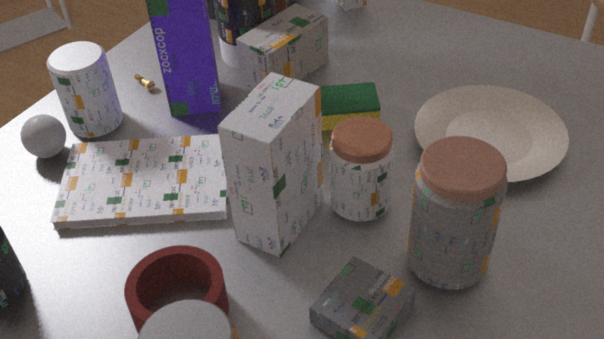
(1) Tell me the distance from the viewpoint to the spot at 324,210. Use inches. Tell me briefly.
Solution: Maybe 31.5 inches.
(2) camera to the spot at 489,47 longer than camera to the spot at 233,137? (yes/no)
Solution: yes
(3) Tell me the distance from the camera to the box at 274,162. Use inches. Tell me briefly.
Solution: Its depth is about 25.8 inches.
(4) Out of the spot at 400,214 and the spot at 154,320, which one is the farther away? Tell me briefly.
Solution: Probably the spot at 400,214.
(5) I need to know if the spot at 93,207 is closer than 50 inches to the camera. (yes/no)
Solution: yes
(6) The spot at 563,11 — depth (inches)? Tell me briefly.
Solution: The camera is 107.5 inches from the spot at 563,11.
